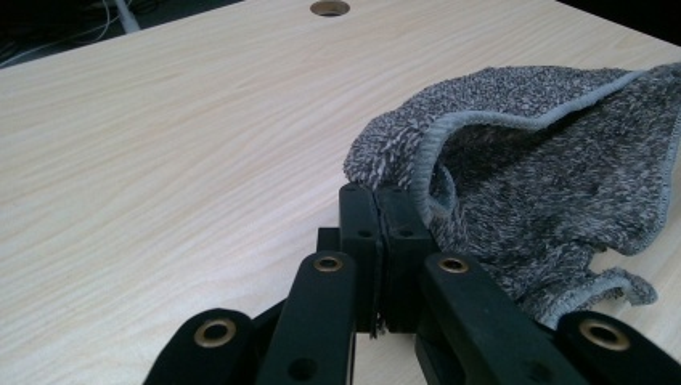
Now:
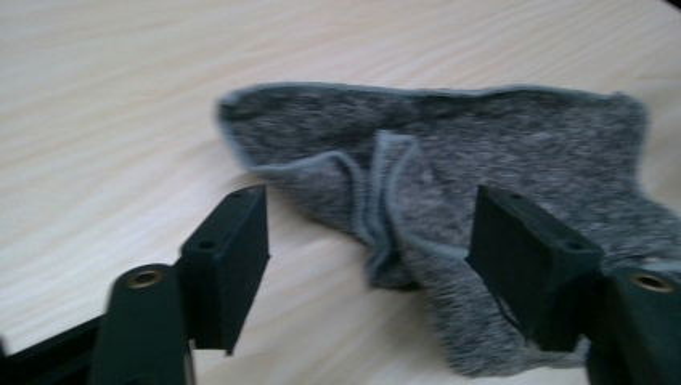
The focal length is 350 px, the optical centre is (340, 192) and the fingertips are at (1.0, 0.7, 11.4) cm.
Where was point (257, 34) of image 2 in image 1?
[246, 75]
